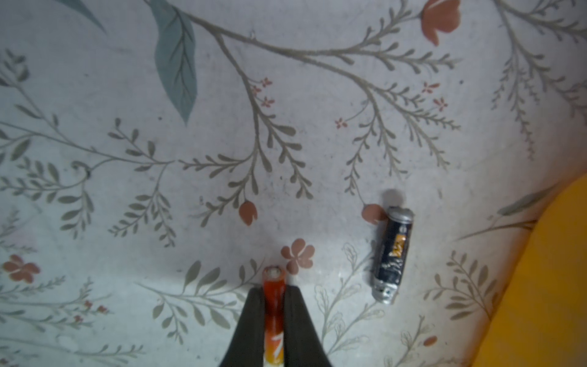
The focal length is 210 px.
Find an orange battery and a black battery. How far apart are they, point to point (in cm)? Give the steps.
Orange battery: pixel (274, 305), depth ≈ 9.0 cm
Black battery: pixel (391, 254), depth ≈ 8.9 cm
Gap across the image ≈ 5.5 cm
Depth gap = 9.0 - 8.9 = 0.1 cm
Total distance = √(gap across the image² + depth gap²) = √(5.5² + 0.1²) = 5.5 cm
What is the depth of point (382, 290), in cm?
9.3
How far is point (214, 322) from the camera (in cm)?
10.3
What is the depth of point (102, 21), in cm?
7.2
